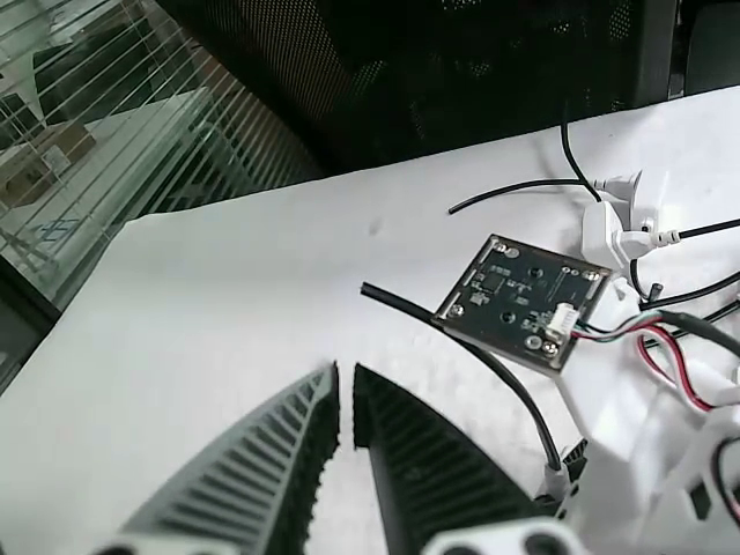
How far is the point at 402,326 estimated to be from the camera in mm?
402

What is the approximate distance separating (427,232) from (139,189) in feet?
2.08

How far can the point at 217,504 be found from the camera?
0.275 feet

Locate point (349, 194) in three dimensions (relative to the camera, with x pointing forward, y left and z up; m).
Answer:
(0.570, 0.023, 0.090)

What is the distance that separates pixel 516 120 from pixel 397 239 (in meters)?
0.20

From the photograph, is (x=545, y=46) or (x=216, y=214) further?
(x=216, y=214)

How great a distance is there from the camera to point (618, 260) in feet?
1.16

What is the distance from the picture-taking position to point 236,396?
1.333ft

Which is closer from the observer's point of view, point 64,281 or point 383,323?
point 383,323

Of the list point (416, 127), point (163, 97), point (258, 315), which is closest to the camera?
point (258, 315)

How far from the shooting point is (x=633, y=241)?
35.0 cm

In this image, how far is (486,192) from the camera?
0.49 metres

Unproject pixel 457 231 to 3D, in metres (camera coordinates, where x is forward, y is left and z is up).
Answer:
(0.464, -0.077, 0.041)

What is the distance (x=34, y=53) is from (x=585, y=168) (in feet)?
2.47

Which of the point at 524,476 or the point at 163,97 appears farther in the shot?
the point at 163,97

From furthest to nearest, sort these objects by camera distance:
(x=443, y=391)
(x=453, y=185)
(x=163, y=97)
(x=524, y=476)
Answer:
(x=163, y=97), (x=453, y=185), (x=443, y=391), (x=524, y=476)

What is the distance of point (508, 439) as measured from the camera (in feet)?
1.01

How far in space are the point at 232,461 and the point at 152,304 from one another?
0.49m

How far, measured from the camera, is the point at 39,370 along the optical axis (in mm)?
521

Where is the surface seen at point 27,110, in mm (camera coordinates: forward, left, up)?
(737, 485, 236)

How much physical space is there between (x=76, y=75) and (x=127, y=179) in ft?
0.56

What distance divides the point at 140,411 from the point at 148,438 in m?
0.04

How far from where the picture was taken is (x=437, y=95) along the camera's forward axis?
564mm
